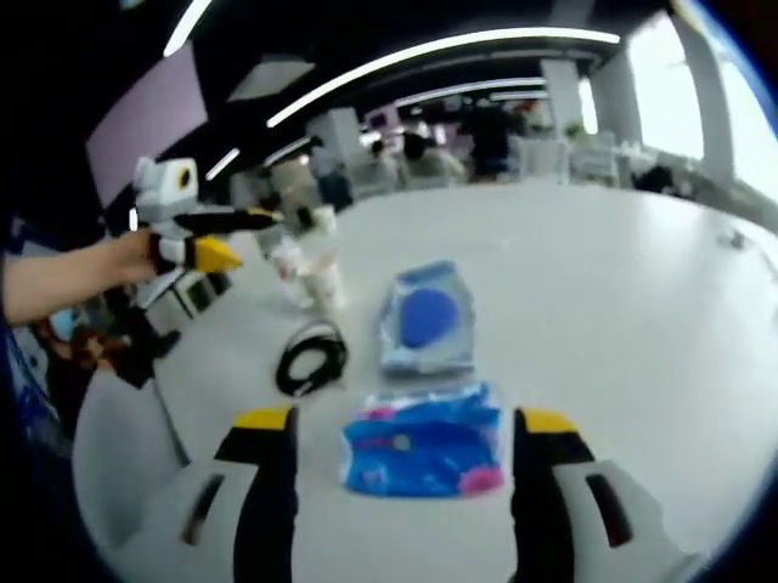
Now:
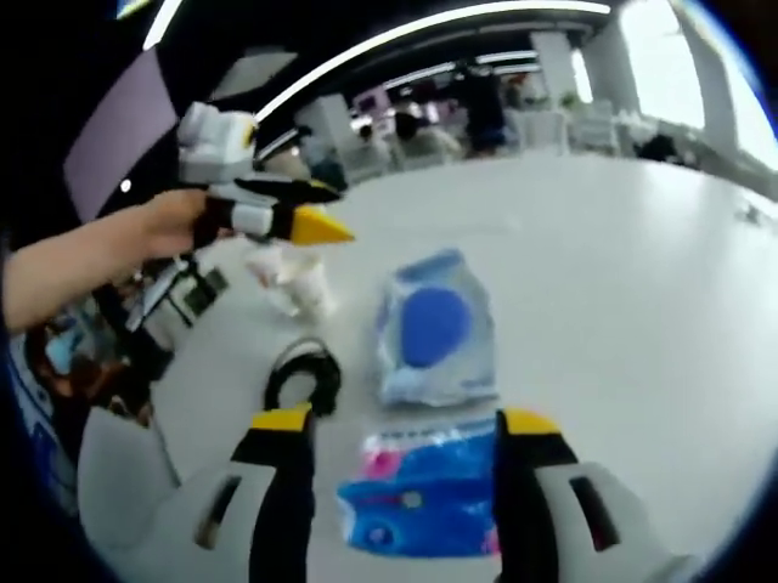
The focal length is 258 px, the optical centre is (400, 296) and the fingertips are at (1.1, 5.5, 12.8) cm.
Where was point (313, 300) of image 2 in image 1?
[327, 292]
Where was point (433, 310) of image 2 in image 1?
[427, 306]
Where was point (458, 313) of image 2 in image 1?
[447, 309]
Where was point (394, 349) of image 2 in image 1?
[394, 333]
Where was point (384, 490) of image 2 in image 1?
[379, 433]
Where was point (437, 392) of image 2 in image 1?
[426, 365]
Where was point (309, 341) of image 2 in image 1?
[321, 324]
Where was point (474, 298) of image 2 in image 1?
[462, 298]
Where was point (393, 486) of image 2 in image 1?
[386, 430]
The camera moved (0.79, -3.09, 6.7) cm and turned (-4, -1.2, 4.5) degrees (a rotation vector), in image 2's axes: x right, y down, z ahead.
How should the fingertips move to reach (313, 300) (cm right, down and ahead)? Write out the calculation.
In image 1: (327, 292)
Lens distortion: small
Corrected for the turn = (327, 292) rotated by (4, 1.2, -4.5) degrees = (332, 280)
Disparity in y = 280 − 300 = -20 px
Pixels from centre = 280 − 296 = -16 px
Depth = (focal length × move down − pixels from centre × move ahead) ÷ disparity = (258 × (-3.09) − (-16) × 6.7) ÷ (-20) = (-797.22 − (-107.2)) ÷ (-20) = -690.02 ÷ (-20) = 34.5 cm
Right of the camera ≈ -12.2 cm
Down from the camera ≈ 0.6 cm
Offset = (right, down, depth) − fingertips = (-12.2, 0.6, 34.5) − (1.1, 5.5, 12.8) = (-13.3, -4.9, 21.7) cm
Is that point where the fingertips would close? no
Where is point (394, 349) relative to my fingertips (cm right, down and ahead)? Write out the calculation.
In image 1: (394, 333)
Lens distortion: small
Corrected for the turn = (394, 333) rotated by (4, 1.2, -4.5) degrees = (402, 315)
Disparity in y = 315 − 349 = -34 px
Pixels from centre = 315 − 296 = 19 px
Depth = (focal length × move down − pixels from centre × move ahead) ÷ disparity = (258 × (-3.09) − 19 × 6.7) ÷ (-34) = (-797.22 − 127.3) ÷ (-34) = -924.52 ÷ (-34) = 27.2 cm
Right of the camera = (x − centre x) × depth ÷ focal length = (394 − 400) × 27.2 ÷ 258 = -0.6 cm
Down from the camera = (y − centre y) × depth ÷ focal length = (349 − 296) × 27.2 ÷ 258 = 5.6 cm
Offset = (right, down, depth) − fingertips = (-0.6, 5.6, 27.2) − (1.1, 5.5, 12.8) = (-1.7, 0.1, 14.4) cm
Is that point where the fingertips would close? no
